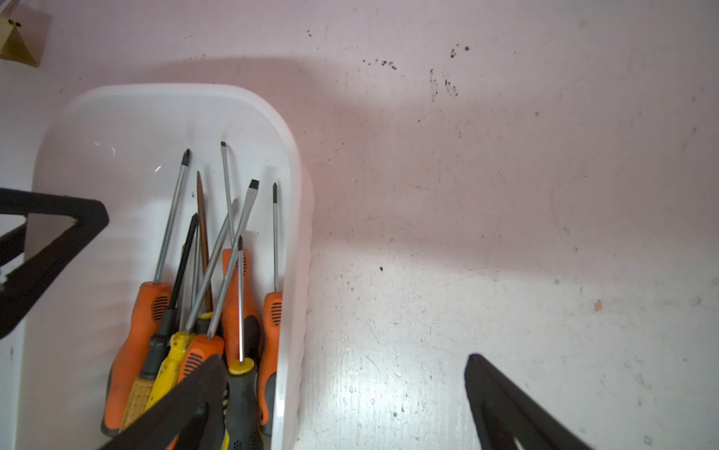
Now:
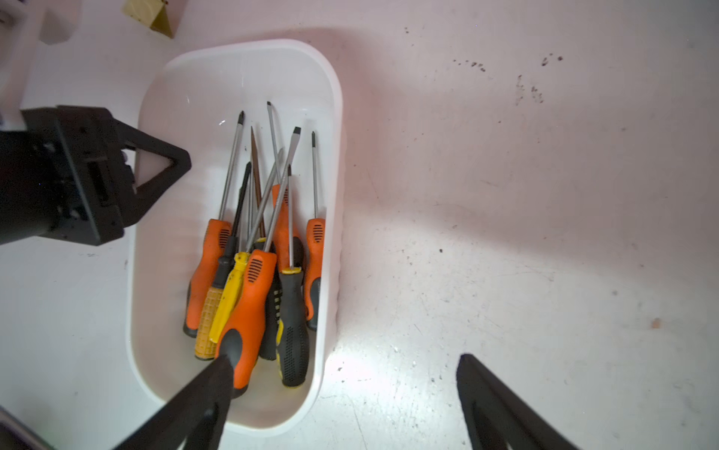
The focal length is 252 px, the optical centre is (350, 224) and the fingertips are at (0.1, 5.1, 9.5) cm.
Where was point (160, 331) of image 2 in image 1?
[66, 433]
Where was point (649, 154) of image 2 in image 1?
[564, 136]
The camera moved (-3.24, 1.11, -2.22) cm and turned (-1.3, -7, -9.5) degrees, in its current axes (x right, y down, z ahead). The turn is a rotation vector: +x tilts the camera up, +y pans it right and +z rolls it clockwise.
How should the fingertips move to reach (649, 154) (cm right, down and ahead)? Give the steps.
In image 1: (564, 136)
Lens distortion: small
Without the rotation = (564, 136) rotated by (1.3, 7, 9.5) degrees = (640, 162)
Disparity in x = 640 - 649 = -9 px, too small to triangulate
Estimated depth: about 16.7 cm
Right of the camera: about 19.9 cm
Down from the camera: about -4.3 cm
Offset = (right, down, depth) - fingertips = (19.9, -4.3, 16.7) - (0.1, 5.1, 9.5) = (19.8, -9.4, 7.2) cm
Between the fingers? no
